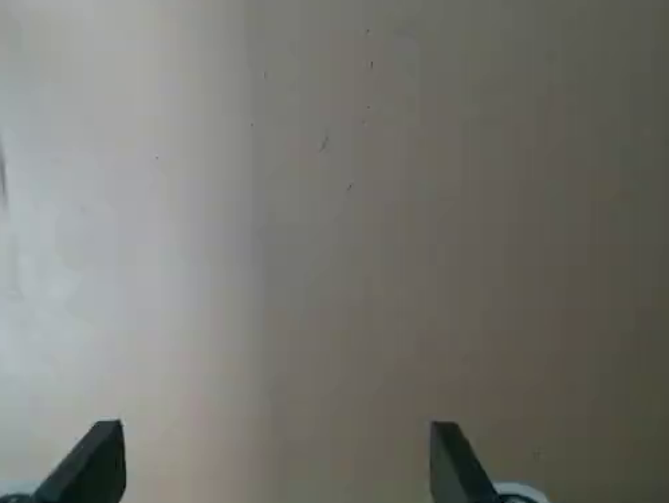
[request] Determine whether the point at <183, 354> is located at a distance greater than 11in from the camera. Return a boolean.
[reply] true
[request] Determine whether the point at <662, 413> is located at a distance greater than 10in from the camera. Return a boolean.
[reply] true
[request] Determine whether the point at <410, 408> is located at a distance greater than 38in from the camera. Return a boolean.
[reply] false
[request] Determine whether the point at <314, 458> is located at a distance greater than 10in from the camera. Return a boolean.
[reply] true
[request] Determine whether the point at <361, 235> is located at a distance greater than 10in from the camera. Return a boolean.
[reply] true
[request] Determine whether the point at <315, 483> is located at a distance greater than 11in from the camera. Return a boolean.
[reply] true
